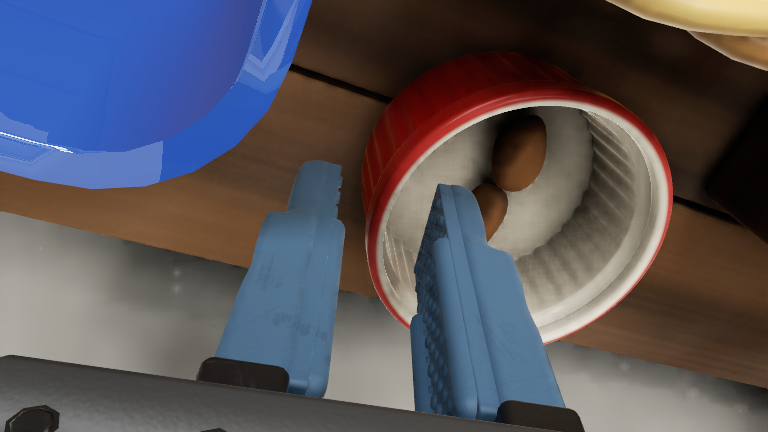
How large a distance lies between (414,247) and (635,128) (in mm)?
88

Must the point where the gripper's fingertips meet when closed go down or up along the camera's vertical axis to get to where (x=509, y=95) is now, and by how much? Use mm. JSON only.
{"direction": "up", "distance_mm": 31}

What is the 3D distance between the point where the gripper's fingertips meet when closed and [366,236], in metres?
0.009

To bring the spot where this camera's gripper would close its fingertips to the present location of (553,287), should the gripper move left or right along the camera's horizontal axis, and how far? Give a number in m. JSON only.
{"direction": "right", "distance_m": 0.060}

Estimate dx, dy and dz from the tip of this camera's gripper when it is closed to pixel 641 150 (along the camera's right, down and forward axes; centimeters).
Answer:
(7.2, -1.9, 0.2)

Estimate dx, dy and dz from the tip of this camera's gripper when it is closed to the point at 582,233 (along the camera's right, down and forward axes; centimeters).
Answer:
(7.1, 0.6, 4.7)

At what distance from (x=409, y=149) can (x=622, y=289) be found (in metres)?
0.085

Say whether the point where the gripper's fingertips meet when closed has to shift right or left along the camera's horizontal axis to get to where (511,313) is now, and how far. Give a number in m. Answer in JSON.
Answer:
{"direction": "right", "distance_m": 0.025}

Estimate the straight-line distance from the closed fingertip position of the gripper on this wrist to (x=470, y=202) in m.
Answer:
0.027

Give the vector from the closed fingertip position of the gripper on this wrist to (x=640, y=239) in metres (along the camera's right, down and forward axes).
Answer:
(0.081, 0.007, 0.022)

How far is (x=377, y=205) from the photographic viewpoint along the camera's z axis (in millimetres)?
151

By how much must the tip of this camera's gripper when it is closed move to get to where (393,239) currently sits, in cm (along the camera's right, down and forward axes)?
(0.4, 0.8, 4.8)

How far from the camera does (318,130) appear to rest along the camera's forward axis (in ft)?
0.615

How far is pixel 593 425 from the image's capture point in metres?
0.346

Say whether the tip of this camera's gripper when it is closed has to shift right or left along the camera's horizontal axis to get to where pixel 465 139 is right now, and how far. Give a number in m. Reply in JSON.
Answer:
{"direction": "right", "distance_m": 0.028}

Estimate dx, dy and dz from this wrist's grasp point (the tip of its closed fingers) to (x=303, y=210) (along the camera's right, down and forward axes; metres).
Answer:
(-0.016, -0.002, -0.033)

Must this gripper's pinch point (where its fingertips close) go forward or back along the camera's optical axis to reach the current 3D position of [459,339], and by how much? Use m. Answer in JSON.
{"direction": "back", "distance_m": 0.057}

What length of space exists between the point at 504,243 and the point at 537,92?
0.082 meters

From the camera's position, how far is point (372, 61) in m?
0.178

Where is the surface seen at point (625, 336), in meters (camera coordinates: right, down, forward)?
(0.110, 0.055, 0.257)
